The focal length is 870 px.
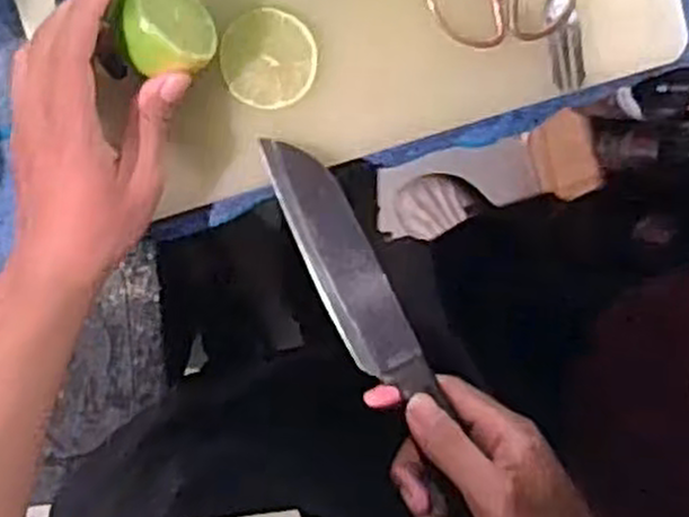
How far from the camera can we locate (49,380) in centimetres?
40.0

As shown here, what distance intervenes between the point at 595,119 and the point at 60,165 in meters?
0.905

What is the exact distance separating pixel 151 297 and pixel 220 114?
39.9cm

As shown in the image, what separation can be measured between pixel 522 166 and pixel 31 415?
970mm

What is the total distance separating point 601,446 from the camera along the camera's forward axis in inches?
26.88

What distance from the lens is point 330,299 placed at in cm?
46.4

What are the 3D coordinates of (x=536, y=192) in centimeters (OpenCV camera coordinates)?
(26.5, -9.5, 126.3)

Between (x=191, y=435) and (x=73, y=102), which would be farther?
(x=191, y=435)

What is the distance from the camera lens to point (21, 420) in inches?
15.24

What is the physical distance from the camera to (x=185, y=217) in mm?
476

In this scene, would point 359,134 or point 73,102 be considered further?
point 359,134

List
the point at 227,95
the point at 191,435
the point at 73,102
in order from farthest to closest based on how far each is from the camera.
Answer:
1. the point at 191,435
2. the point at 227,95
3. the point at 73,102

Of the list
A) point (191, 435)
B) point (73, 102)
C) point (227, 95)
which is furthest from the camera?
point (191, 435)

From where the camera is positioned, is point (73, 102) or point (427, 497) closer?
point (73, 102)

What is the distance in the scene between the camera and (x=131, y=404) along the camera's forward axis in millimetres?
836

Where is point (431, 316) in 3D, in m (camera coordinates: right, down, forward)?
(0.120, 0.082, 1.278)

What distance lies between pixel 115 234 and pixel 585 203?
0.973 metres

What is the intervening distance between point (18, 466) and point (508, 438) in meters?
0.237

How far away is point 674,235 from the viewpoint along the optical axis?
41.57 inches

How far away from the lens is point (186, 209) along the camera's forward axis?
470 mm

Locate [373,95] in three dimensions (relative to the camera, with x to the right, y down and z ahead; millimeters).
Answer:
(15, -90, 476)

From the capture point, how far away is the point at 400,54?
473mm

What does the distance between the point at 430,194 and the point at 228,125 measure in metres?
0.801
